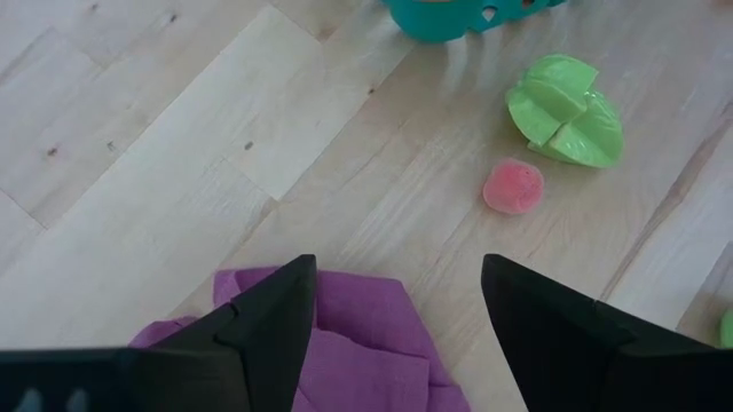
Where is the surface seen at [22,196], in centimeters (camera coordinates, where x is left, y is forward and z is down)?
(20.6, 21.8, -0.8)

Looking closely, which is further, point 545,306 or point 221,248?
point 221,248

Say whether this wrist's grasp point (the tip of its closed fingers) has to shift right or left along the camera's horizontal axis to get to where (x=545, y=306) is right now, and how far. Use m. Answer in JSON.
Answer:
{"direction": "right", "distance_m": 0.025}

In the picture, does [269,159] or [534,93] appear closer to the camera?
[534,93]

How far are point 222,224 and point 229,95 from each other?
82 mm

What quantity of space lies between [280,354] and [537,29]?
26.7 cm

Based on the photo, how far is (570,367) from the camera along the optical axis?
0.222 feet

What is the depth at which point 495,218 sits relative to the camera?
22.8 centimetres

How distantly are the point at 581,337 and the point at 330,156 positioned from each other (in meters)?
0.185

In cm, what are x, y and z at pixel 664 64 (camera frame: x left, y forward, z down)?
(-20.1, 24.9, -9.9)

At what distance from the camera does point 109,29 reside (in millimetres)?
237

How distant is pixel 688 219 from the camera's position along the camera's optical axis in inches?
9.17

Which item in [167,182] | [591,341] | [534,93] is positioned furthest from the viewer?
[167,182]

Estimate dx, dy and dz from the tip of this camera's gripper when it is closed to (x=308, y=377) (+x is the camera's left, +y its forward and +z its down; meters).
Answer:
(0.034, 0.037, 0.047)

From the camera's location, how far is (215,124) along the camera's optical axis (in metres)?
0.230

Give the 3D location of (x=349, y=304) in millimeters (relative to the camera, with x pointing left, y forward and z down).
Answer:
(10, 198, 51)

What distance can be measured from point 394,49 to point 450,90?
0.046 m

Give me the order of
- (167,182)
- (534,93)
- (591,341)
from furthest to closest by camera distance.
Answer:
1. (167,182)
2. (534,93)
3. (591,341)

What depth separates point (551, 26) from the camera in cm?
25.1

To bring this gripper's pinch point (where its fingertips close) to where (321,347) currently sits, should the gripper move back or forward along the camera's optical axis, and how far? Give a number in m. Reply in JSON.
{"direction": "forward", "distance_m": 0.045}

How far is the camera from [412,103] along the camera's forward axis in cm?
23.8

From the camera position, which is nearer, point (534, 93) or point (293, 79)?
point (534, 93)

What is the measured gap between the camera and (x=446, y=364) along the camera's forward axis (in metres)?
0.213

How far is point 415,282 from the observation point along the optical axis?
0.722 feet

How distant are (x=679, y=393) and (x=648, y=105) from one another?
263 mm

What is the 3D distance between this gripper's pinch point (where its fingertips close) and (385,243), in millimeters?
113

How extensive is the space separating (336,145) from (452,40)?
0.350 feet
